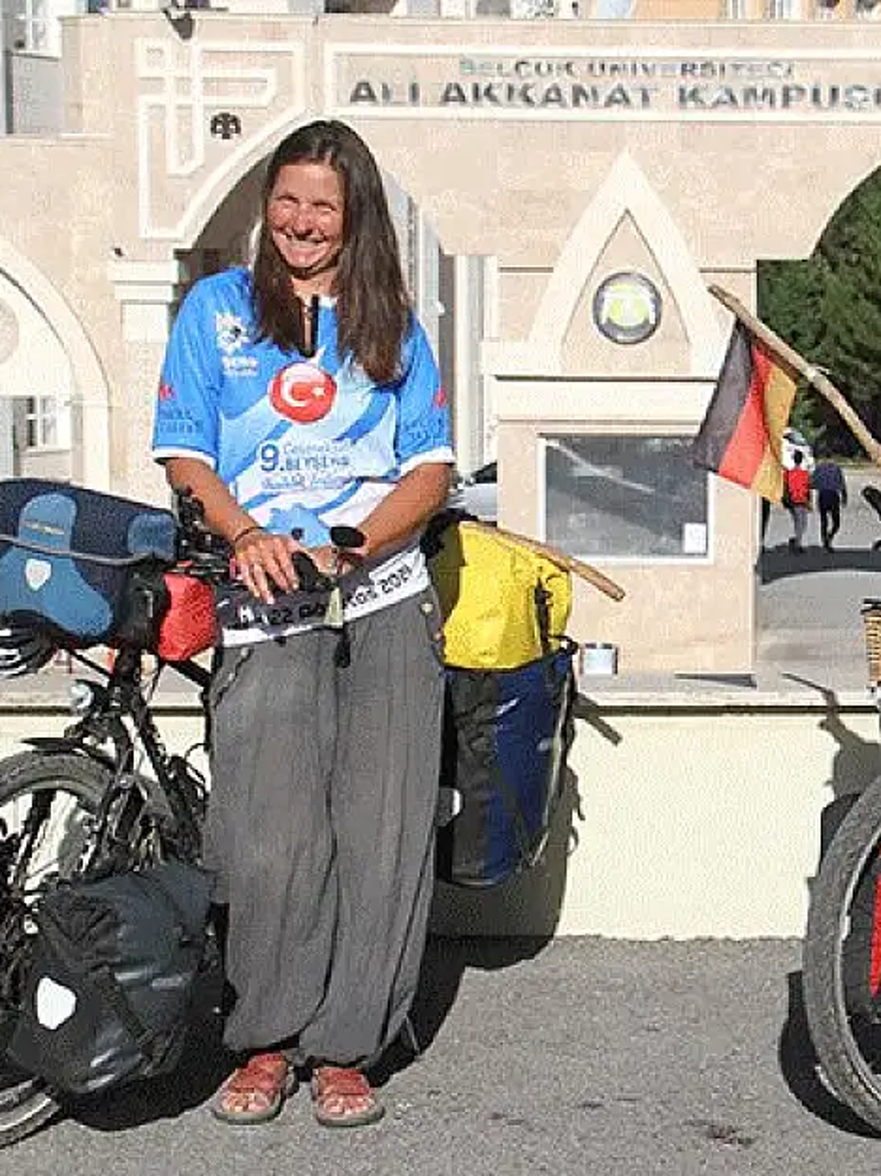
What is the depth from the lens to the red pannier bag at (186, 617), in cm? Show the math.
Opposite edges: (186, 574), (179, 662)
True size across the view ≈ 17.0 cm
Size in the image = √((186 − 179)² + (662 − 574)²) = 88 px
Focal length ≈ 2620 px
Depth = focal length × true size ÷ size in the image = 2620 × 17.0 ÷ 88 = 506.1 cm
